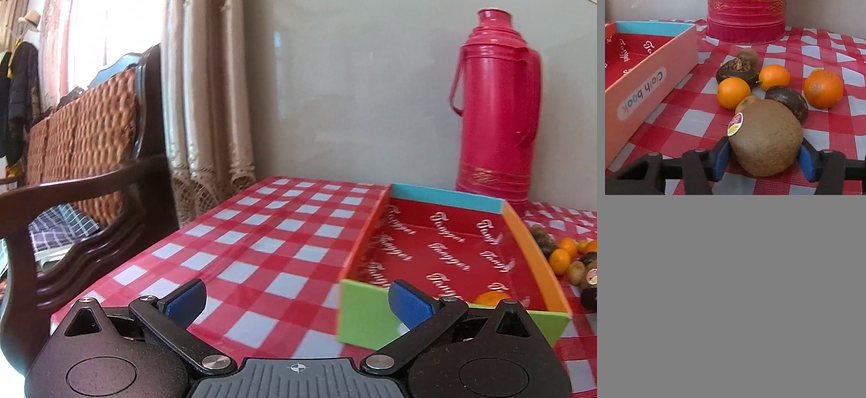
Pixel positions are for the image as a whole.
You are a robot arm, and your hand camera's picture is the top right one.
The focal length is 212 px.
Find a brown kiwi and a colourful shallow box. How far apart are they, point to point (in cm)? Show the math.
Brown kiwi: pixel (766, 137), depth ≈ 12.2 cm
Colourful shallow box: pixel (627, 94), depth ≈ 15.2 cm
Gap in the image plane ≈ 11.9 cm
Depth gap = 15.2 - 12.2 = 3.0 cm
Distance = √(gap in the image plane² + depth gap²) = √(11.9² + 3.0²) = 12.3 cm
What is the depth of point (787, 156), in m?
0.124
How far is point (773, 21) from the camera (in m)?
0.340
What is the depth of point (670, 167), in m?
0.086
